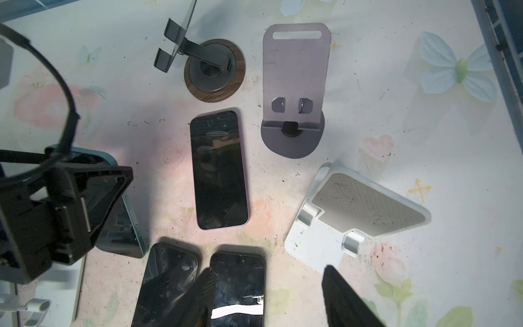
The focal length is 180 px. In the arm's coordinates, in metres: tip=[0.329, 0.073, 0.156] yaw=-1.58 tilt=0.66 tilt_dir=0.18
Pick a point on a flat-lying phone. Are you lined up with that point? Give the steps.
Flat-lying phone: at (171, 268)
Where the gripper would land if it went straight down: (281, 235)
Error right in the image ≈ -0.142 m
Error up in the image ≈ -0.038 m
Image right, in the arm's axes = (cos(yaw), sin(yaw)) = (cos(-1.58), sin(-1.58)) = (-0.009, -1.000)
Image up, in the arm's axes = (-sin(yaw), cos(yaw)) = (1.000, -0.009)
Move = error right · image right + error up · image up = -0.142 · (-0.009, -1.000) + (-0.038) · (1.000, -0.009) = (-0.037, 0.142) m
Goal = tip + move = (0.329, 0.073) + (-0.037, 0.142) = (0.292, 0.215) m
Distance to move = √((-0.037)² + 0.142²) = 0.147 m
Lined up (within 0.02 m)? 0.147 ≥ 0.02, so no
